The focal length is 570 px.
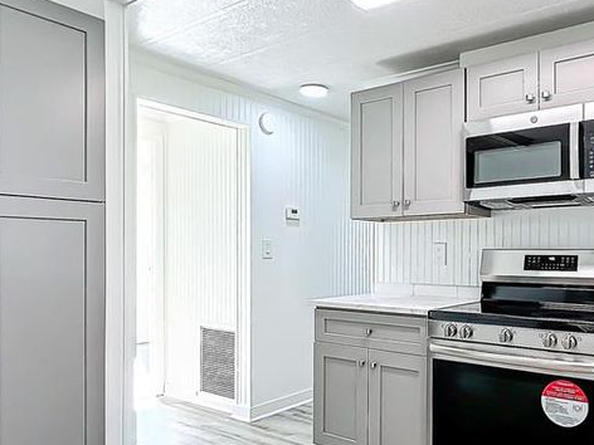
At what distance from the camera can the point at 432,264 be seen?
11.2ft

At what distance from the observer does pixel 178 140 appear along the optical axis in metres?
4.83

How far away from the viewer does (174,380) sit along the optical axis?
480cm

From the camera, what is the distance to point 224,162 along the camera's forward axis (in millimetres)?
4366

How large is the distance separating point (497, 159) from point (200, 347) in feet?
9.34

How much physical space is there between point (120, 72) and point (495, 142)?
176 cm

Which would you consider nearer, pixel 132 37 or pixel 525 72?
pixel 525 72

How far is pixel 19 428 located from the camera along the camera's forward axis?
230cm

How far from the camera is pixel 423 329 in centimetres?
271

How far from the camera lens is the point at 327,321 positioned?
124 inches

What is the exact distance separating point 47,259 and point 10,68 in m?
0.72

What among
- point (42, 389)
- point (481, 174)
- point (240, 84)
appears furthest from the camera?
point (240, 84)

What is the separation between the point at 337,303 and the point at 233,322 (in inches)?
51.7

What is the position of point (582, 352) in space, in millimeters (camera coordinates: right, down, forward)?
(1131, 516, 2070)

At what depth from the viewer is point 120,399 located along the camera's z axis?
2.61 m

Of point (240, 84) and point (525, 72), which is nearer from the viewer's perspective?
point (525, 72)

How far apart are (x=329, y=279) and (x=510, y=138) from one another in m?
2.39

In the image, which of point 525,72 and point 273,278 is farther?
point 273,278

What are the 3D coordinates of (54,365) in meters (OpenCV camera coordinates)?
(-0.93, 0.57, 2.40)

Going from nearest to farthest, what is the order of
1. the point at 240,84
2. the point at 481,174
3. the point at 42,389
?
the point at 42,389, the point at 481,174, the point at 240,84

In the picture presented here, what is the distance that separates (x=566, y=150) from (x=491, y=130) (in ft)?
1.35

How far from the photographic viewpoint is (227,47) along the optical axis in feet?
11.0

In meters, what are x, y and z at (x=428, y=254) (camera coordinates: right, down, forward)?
(0.83, 0.20, 3.44)
